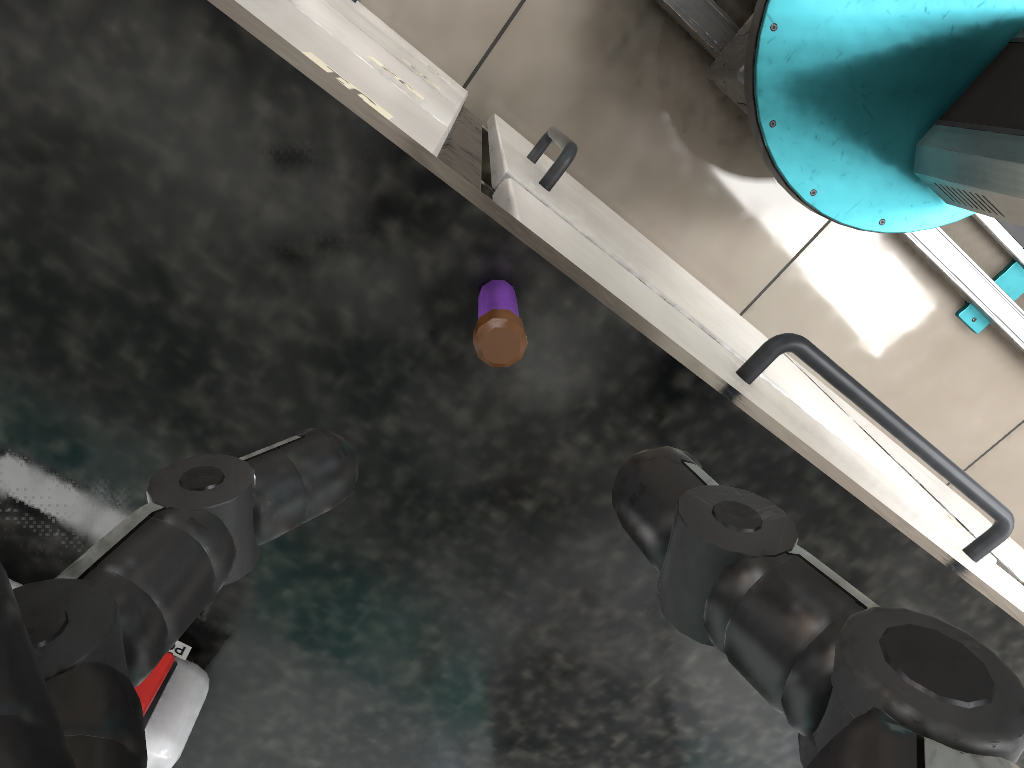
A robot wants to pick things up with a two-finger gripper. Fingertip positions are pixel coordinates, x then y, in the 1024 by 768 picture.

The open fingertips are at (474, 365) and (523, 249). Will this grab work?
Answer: Yes

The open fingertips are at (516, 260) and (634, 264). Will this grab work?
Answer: No

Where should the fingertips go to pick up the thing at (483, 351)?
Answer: [[440, 313], [554, 306]]

